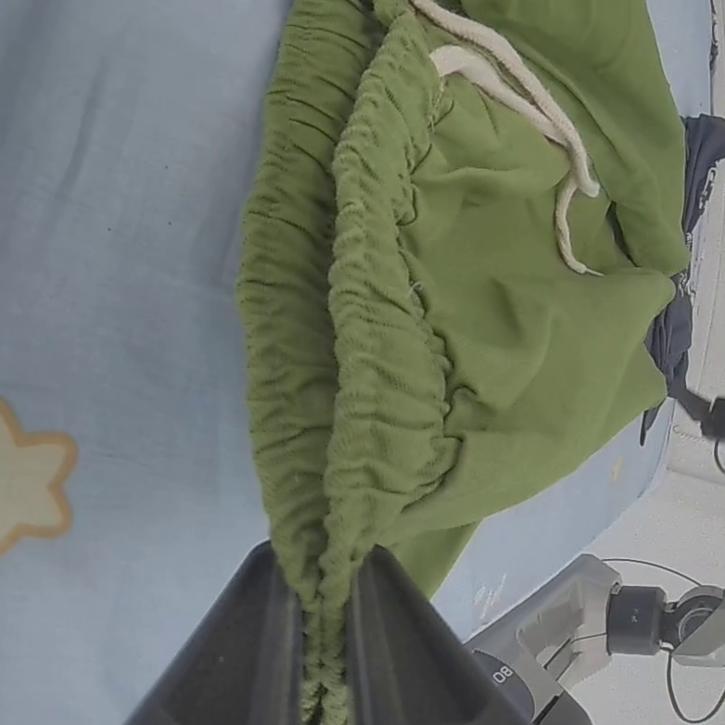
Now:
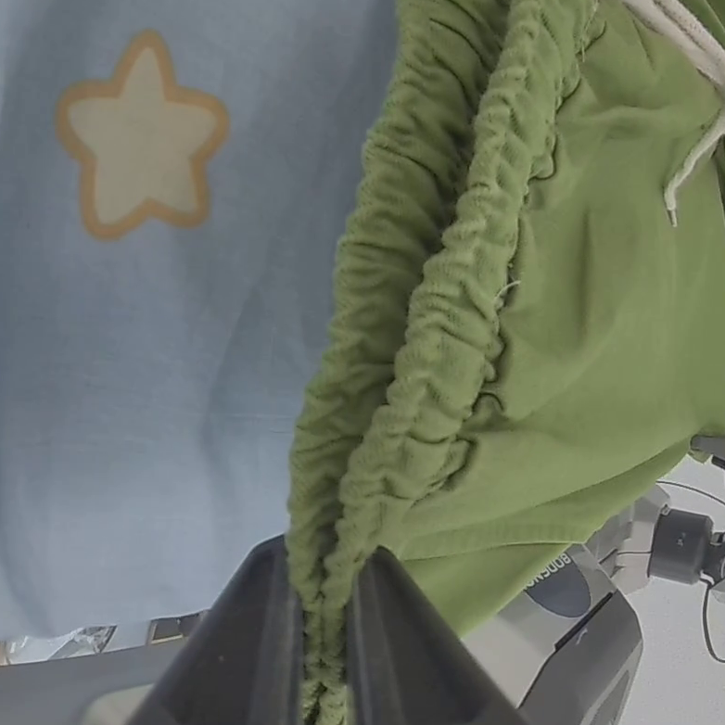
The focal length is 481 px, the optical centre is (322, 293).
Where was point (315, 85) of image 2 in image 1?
[152, 395]
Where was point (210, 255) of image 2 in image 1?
[81, 551]
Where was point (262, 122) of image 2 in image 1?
[107, 440]
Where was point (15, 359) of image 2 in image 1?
out of view
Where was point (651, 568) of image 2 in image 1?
[610, 647]
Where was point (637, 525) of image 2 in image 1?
[588, 609]
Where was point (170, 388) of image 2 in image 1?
[68, 650]
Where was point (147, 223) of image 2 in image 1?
[22, 541]
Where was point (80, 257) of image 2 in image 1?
out of view
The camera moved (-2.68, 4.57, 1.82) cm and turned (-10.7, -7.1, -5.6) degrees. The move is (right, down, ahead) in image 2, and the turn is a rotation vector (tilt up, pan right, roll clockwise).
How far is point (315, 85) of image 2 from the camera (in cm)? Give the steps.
In image 1: (152, 395)
Lens distortion: too large to triangulate
Depth by eye ≈ 10.1 cm
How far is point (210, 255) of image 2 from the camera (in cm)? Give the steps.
In image 1: (81, 551)
Lens distortion: too large to triangulate
Depth by eye ≈ 10.0 cm
